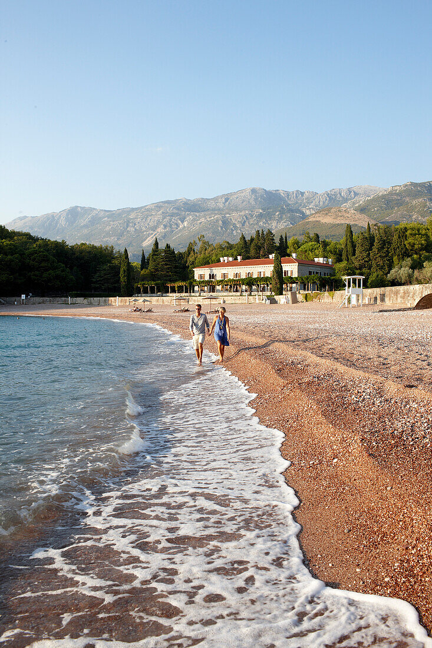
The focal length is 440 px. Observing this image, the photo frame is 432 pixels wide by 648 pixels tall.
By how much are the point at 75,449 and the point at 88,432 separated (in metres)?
0.79

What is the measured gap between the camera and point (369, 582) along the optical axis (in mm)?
2791

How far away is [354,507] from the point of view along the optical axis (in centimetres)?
380

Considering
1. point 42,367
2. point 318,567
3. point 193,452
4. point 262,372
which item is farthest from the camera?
point 42,367

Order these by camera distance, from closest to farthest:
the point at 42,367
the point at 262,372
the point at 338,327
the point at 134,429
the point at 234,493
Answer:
the point at 234,493
the point at 134,429
the point at 262,372
the point at 42,367
the point at 338,327

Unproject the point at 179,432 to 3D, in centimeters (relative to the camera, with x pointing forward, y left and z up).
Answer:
(668, 55, -165)

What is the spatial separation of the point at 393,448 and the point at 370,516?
142 cm

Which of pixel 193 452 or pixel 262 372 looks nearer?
pixel 193 452

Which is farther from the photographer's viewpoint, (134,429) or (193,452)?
(134,429)

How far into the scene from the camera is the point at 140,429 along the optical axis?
6922mm

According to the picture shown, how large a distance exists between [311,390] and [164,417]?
2562 mm

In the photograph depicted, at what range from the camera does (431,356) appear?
1036 cm

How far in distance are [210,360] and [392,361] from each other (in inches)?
221

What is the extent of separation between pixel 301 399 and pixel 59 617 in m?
5.14

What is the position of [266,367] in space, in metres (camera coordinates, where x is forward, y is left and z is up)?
(10.29, -1.18, -1.03)

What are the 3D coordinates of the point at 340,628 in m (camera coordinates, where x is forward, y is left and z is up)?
(2.47, -0.70, -1.71)

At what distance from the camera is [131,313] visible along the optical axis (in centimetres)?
5031

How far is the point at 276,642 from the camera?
2410 mm

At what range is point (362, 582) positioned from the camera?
9.18ft

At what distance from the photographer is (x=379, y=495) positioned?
12.7 feet

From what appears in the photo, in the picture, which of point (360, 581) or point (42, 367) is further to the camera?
point (42, 367)

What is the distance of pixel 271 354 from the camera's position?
1206 cm

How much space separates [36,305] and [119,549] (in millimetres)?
75873
